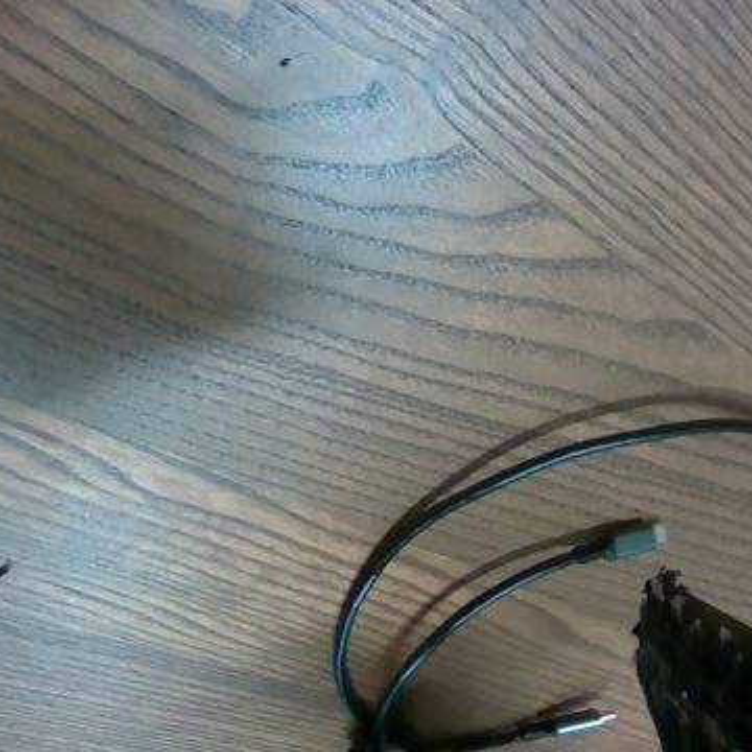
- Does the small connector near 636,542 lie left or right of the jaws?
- Right
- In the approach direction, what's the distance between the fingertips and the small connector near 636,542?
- 5.8 in
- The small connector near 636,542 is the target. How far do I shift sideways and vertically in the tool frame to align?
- Right 5.0 in; down 4.3 in
